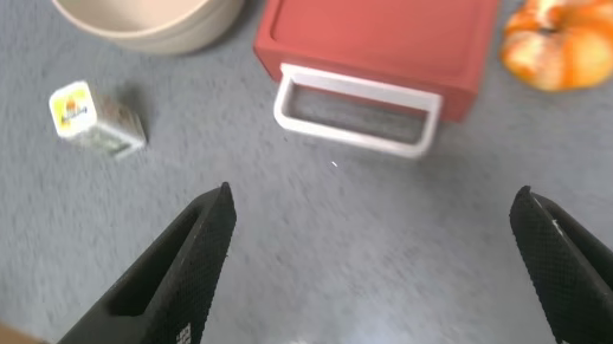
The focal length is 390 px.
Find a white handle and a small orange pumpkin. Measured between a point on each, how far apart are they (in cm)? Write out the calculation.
White handle: pixel (388, 93), depth ≈ 34.6 cm
Small orange pumpkin: pixel (565, 49), depth ≈ 34.2 cm
Gap in the image plane ≈ 16.3 cm
Depth gap = 34.6 - 34.2 = 0.4 cm
Straight-line distance = √(gap in the image plane² + depth gap²) = √(16.3² + 0.4²) = 16.3 cm
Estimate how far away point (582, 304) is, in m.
0.087
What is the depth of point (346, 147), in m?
0.396
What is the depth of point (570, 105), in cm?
37.4
